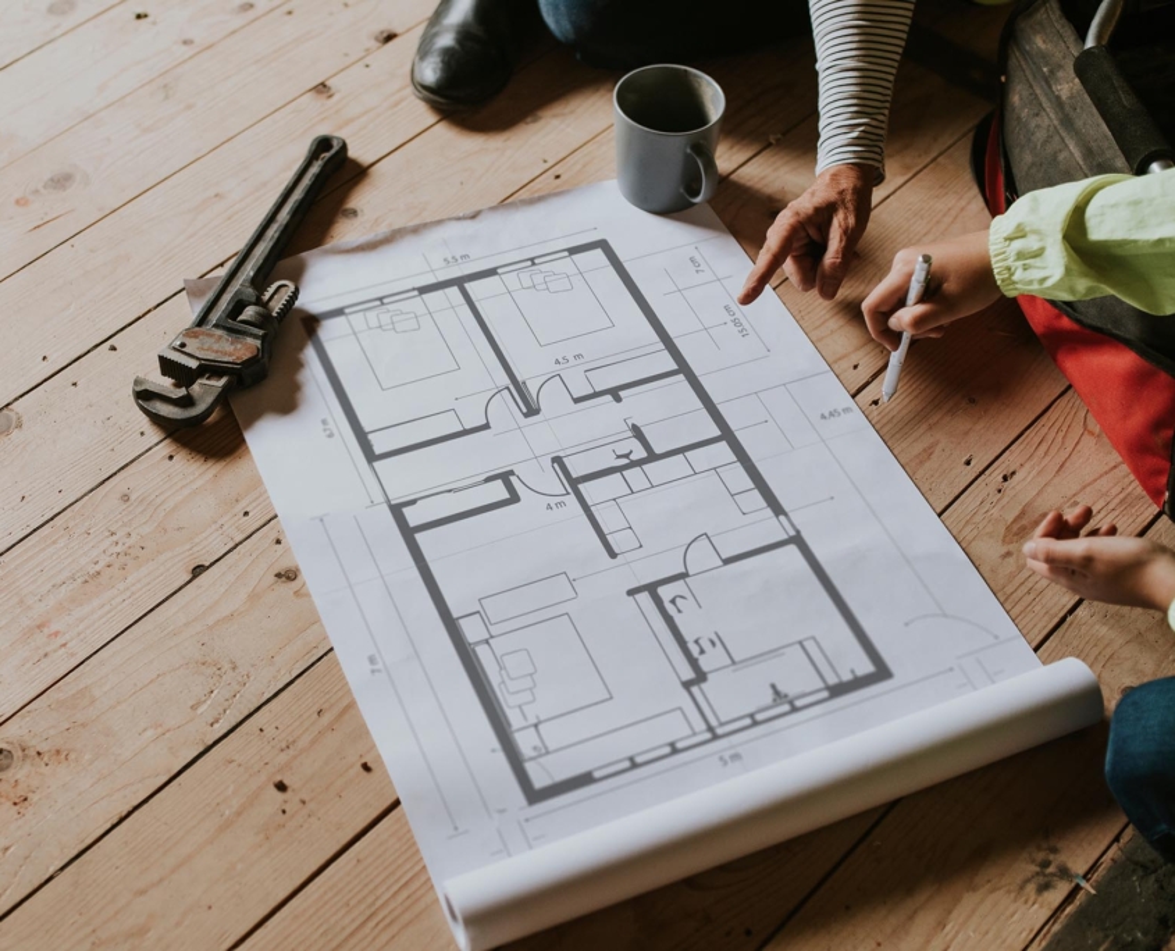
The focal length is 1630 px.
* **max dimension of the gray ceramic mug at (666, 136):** 115 mm
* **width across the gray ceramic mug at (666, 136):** 78 mm
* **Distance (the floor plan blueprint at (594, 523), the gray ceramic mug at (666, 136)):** 316 mm
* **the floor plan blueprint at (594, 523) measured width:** 449 mm
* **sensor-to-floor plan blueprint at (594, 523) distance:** 1100 mm
